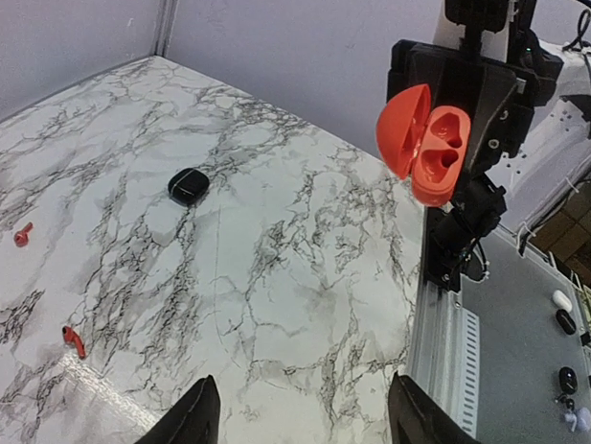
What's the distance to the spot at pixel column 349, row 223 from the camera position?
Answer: The depth is 0.476 m.
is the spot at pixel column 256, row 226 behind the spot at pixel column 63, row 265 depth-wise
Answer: Yes
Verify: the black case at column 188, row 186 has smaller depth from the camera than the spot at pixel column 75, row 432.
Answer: No
